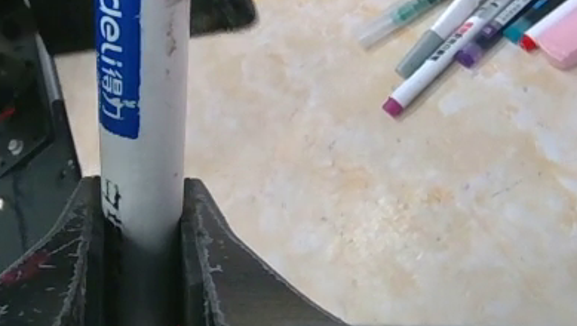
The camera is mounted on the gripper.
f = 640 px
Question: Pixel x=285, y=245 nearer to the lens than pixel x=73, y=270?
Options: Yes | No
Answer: No

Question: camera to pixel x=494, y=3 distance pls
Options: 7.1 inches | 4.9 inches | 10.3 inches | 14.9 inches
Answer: 14.9 inches

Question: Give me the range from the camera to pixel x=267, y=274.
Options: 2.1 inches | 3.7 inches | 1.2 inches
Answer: 3.7 inches

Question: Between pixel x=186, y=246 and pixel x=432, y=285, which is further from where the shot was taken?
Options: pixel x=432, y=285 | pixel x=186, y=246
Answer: pixel x=432, y=285

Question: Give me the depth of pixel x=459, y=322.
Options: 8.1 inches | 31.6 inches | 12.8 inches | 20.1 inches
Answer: 12.8 inches

